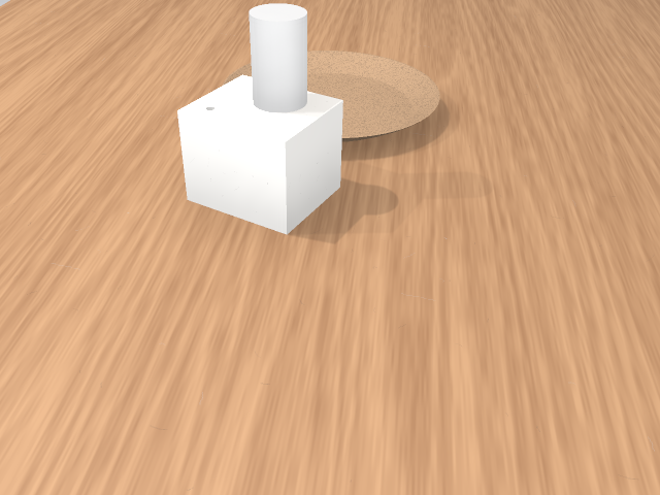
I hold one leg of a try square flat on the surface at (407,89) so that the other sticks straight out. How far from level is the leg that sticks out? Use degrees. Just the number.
61
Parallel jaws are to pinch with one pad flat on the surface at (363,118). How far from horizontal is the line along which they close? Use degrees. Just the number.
90
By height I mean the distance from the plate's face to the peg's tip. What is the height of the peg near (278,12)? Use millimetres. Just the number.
44
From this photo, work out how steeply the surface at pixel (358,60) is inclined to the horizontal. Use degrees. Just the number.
34
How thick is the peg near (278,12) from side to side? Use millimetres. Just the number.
27
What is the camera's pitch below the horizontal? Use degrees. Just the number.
35
